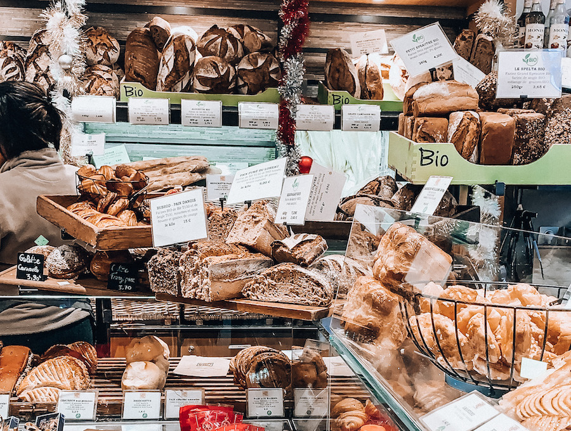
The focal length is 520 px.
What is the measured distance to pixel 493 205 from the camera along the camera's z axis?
190cm

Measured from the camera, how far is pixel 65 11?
263 cm

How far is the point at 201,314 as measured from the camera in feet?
6.12

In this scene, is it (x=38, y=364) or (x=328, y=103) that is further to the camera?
(x=328, y=103)

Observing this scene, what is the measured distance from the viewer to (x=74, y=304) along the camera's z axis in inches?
76.0

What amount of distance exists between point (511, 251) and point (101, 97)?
1955 mm

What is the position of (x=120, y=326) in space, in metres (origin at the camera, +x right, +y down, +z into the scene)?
(-0.59, 0.40, 1.84)

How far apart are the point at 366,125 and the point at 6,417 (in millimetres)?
1832

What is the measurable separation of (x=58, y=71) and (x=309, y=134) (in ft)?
4.40

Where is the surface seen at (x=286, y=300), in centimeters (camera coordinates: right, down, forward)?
(0, 22, 135)

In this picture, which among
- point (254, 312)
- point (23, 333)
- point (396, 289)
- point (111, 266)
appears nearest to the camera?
point (396, 289)

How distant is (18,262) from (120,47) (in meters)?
1.58

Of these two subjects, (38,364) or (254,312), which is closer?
(254,312)

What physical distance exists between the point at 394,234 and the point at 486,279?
0.26 m

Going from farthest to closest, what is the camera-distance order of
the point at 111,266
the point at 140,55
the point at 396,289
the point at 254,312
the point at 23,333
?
the point at 140,55, the point at 23,333, the point at 111,266, the point at 254,312, the point at 396,289

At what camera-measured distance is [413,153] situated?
1.77 meters

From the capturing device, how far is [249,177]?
1.55m

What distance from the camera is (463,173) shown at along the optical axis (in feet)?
5.93

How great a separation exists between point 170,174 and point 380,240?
1753mm

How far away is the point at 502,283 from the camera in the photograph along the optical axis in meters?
1.08

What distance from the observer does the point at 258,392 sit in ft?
5.32

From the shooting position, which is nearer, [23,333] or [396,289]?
[396,289]

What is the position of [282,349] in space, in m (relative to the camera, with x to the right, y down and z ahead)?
(-0.01, 0.46, 1.78)
